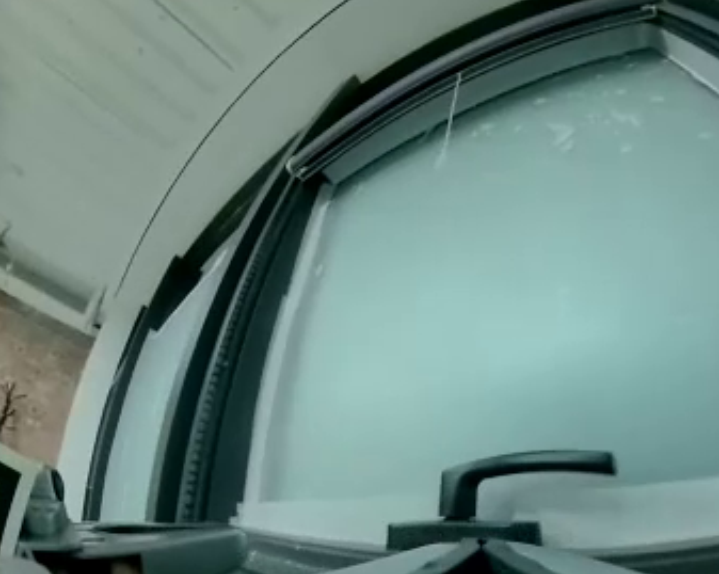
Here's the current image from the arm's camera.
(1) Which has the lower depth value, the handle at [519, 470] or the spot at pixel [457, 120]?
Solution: The handle at [519, 470].
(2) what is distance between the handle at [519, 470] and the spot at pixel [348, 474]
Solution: 20.7 centimeters.
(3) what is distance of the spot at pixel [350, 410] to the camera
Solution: 35.7 centimeters.
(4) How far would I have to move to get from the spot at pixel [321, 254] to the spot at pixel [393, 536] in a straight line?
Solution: 52.7 centimeters.
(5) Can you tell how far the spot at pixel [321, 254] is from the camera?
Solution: 65.1 centimeters.
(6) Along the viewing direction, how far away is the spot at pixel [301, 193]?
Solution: 77.9 centimeters.
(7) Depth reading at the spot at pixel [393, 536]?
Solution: 18.6 centimeters.
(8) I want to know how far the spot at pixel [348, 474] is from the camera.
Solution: 30.8 centimeters.
